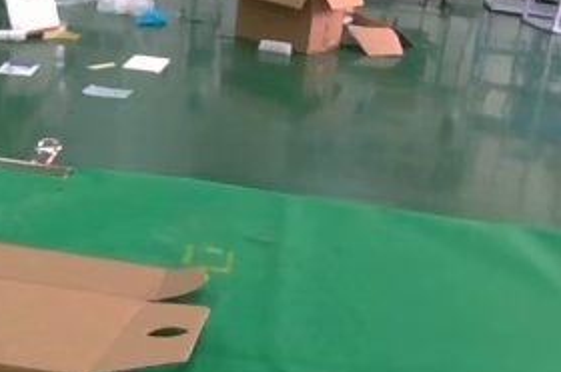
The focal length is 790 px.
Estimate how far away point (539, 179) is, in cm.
302.2
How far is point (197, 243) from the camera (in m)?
0.643
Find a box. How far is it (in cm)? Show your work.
Location: (297, 11)
Endpoints: (238, 4), (345, 18)
Size in pixels = √((345 − 238)² + (18 − 4)²) = 108 px
Real size ≈ 57.1 cm
Depth = focal length × real size / size in pixels = 790 × 57.1 / 108 = 417.7 cm
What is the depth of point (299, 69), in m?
3.857
